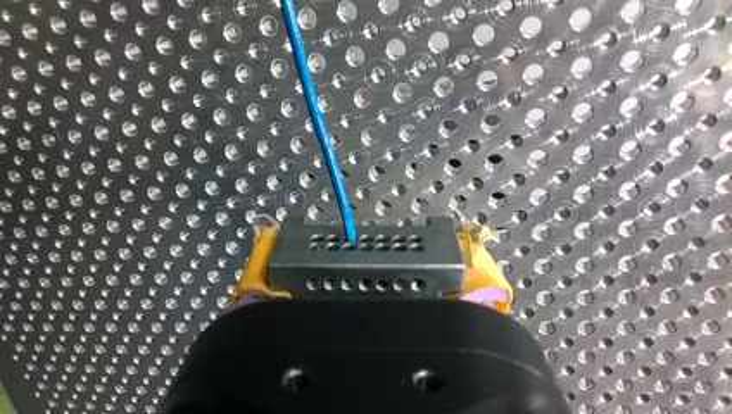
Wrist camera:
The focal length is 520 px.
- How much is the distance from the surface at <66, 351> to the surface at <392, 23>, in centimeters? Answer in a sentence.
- distance from the surface at <66, 351> to the surface at <392, 23> is roughly 35.5 centimeters
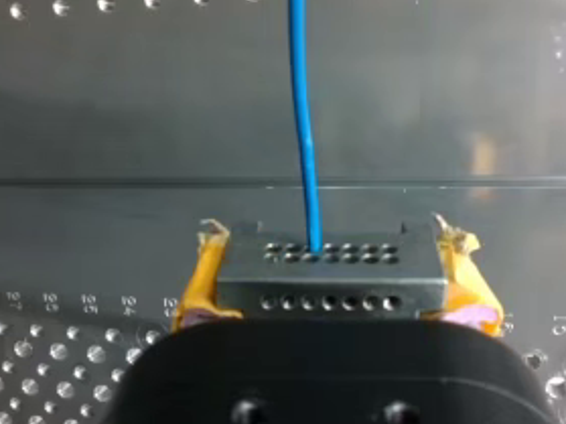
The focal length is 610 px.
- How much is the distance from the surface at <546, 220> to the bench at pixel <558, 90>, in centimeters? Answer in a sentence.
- distance from the surface at <546, 220> to the bench at pixel <558, 90> is roughly 4.9 centimeters
